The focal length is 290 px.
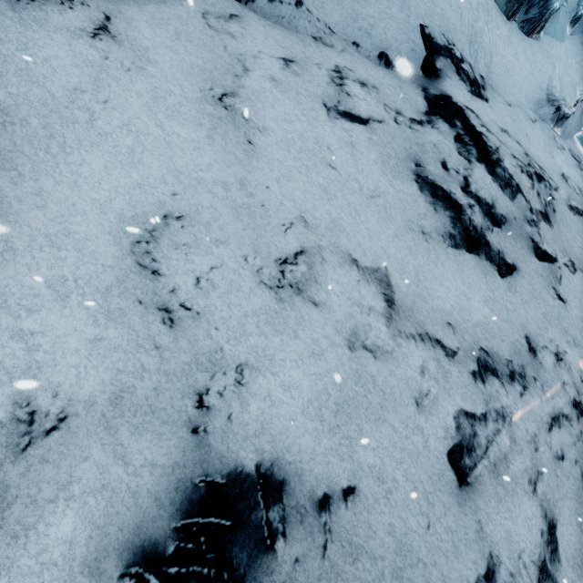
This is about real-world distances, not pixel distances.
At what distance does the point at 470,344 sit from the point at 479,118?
616 cm

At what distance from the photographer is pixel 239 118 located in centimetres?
440

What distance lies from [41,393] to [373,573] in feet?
10.6

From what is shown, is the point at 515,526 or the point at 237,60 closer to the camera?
the point at 515,526

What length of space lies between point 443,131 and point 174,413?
7.43 meters

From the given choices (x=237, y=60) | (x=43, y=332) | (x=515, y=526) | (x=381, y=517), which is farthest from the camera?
(x=237, y=60)

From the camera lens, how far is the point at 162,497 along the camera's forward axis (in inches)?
94.1

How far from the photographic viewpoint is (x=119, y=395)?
101 inches

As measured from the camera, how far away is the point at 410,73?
23.7 feet

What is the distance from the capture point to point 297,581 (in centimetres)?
232

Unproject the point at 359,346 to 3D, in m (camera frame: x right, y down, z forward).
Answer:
(0.83, 0.68, 3.58)

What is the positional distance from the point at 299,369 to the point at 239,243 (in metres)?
1.64

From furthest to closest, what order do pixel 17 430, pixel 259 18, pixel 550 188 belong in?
pixel 550 188, pixel 259 18, pixel 17 430

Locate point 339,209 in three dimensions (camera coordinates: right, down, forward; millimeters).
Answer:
(743, -1266, 4527)

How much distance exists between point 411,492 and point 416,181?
5.03m

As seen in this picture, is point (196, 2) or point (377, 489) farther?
point (196, 2)

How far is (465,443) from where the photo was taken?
11.6ft

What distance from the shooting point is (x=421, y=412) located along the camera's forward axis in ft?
11.6

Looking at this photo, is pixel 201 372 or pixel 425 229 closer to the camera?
pixel 201 372

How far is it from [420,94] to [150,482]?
886cm

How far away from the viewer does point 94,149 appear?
333 cm

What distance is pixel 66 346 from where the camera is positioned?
253 cm

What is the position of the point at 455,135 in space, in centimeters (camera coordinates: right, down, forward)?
(363, -347, 648)
